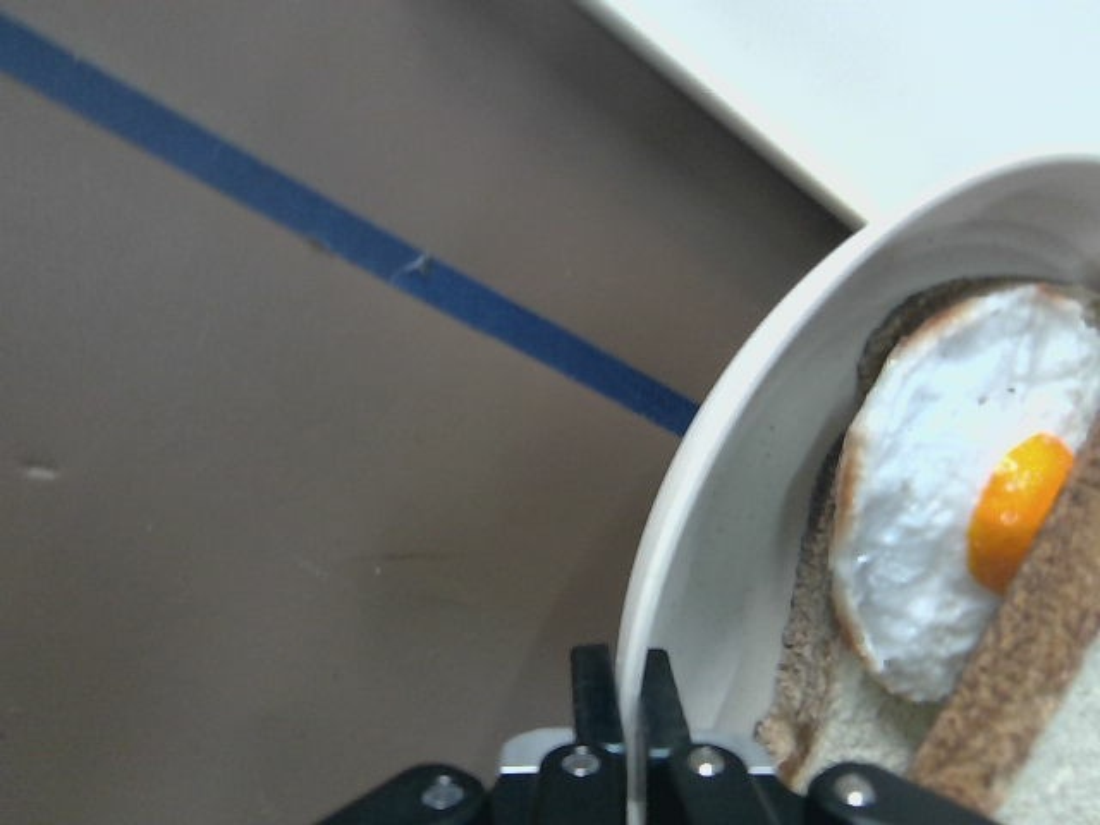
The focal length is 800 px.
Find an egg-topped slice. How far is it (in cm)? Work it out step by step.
Location: (968, 430)
Edges: (854, 645), (1048, 285)
Size in the image = √((1048 - 854)² + (645 - 285)²) = 409 px
True size ≈ 7.8 cm
Distance from the camera = focal length × true size / size in the image = 800 × 7.8 / 409 = 15.3 cm
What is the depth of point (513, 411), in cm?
21.7
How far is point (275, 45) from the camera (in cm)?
18.0
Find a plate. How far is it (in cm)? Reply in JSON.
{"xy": [712, 580], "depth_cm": 16.1}
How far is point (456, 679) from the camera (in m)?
0.224
